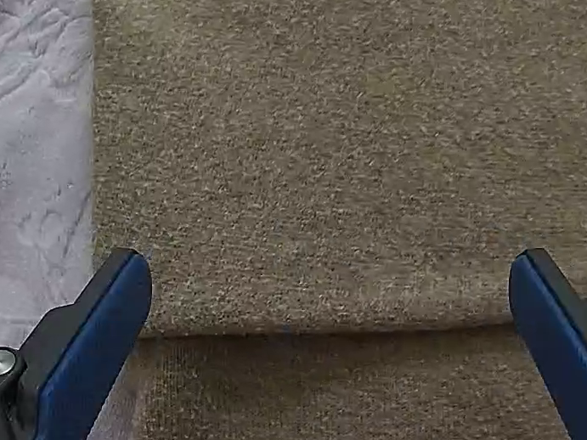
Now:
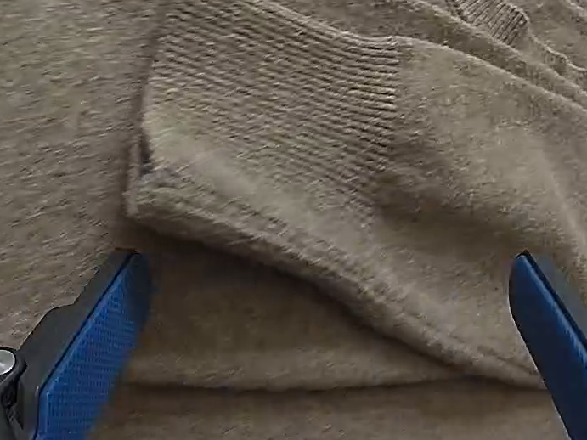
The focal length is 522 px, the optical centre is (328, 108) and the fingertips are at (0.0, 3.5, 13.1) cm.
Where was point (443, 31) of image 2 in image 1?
out of view
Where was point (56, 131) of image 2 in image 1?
[208, 132]
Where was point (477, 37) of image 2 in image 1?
out of view
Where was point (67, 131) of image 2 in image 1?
[217, 130]
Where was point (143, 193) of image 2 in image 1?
[289, 167]
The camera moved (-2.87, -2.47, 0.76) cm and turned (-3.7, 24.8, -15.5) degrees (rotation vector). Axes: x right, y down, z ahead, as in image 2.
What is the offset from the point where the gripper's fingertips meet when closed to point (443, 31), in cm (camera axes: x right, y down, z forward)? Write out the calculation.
In image 1: out of view, so can't triangulate
Depth by eye ≈ 19.1 cm
Right of the camera = (x − centre x) × depth ÷ focal length = (443 − 328) × 19.1 ÷ 522 = 4.2 cm
Down from the camera = (y − centre y) × depth ÷ focal length = (31 − 108) × 19.1 ÷ 522 = -2.8 cm
Offset = (right, down, depth) − fingertips = (4.2, -2.8, 19.1) − (0.0, 3.5, 13.1) = (4.2, -6.3, 6.0) cm
Would the fingertips close on that exact spot? no
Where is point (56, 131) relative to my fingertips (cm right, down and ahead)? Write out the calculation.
In image 1: (208, 132)
Lens distortion: too large to triangulate
Depth by eye ≈ 11.5 cm
Right of the camera ≈ -6.6 cm
Down from the camera ≈ 0.6 cm
Offset = (right, down, depth) − fingertips = (-6.6, 0.6, 11.5) − (0.0, 3.5, 13.1) = (-6.6, -2.9, -1.6) cm
Would the fingertips close on that exact spot? no
